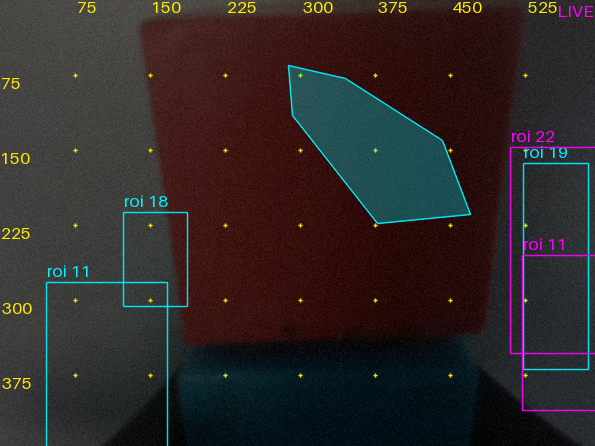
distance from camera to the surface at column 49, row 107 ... 10.3 cm
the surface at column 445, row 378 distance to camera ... 7.6 cm
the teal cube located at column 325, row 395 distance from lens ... 7.7 cm
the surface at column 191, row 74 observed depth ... 6.2 cm
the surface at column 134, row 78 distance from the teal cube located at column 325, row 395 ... 7.6 cm
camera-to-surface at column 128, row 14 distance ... 9.8 cm
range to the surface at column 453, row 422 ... 7.9 cm
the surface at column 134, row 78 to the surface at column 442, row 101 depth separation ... 3.9 cm
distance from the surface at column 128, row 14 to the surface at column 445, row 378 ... 9.3 cm
